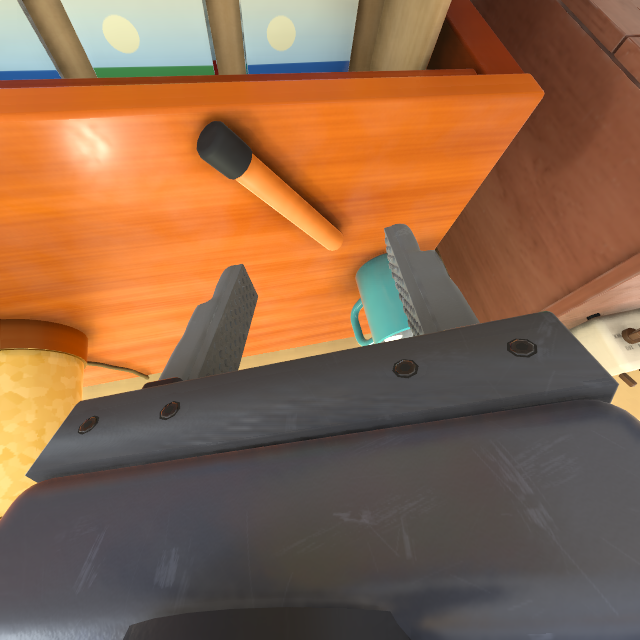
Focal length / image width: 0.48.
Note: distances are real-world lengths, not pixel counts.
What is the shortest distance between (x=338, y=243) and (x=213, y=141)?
0.474ft

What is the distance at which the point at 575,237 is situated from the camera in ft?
1.455

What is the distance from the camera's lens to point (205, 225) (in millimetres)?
267

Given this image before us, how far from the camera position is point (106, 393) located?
0.587 m

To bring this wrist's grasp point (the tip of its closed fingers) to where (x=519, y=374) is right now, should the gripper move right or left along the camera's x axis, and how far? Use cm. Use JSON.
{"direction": "right", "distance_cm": 3.5}

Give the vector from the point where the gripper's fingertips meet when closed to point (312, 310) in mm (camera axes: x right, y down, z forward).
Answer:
(-9, 13, 319)

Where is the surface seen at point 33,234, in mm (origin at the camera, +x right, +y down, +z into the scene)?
(-208, -62, 235)

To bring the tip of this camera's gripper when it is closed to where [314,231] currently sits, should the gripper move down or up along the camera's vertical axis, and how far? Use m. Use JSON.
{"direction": "up", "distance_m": 0.049}

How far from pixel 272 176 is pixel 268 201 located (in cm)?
1.8

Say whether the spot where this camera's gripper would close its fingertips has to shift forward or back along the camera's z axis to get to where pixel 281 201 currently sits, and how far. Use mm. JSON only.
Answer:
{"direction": "forward", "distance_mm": 82}

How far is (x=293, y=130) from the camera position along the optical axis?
0.208 m

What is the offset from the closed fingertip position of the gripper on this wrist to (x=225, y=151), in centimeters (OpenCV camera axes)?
(-5.3, -7.1, 3.4)

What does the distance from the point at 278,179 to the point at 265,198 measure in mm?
16

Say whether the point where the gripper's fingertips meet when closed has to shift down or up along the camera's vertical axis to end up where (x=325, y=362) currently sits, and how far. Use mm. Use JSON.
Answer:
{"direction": "down", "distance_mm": 35}

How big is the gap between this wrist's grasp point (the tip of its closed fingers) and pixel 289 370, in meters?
0.092

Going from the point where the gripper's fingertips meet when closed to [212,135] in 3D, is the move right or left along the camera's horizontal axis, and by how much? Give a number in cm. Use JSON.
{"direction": "left", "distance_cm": 6.0}

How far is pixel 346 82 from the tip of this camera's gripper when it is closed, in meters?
0.138

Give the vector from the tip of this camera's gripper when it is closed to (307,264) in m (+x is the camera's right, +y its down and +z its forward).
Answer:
(-0.012, -0.035, 0.203)

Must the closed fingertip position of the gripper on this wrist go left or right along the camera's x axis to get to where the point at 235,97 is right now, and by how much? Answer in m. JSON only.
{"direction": "left", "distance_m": 0.048}

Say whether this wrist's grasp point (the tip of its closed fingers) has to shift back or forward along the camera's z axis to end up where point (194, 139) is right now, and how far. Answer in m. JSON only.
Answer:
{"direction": "forward", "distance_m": 0.045}
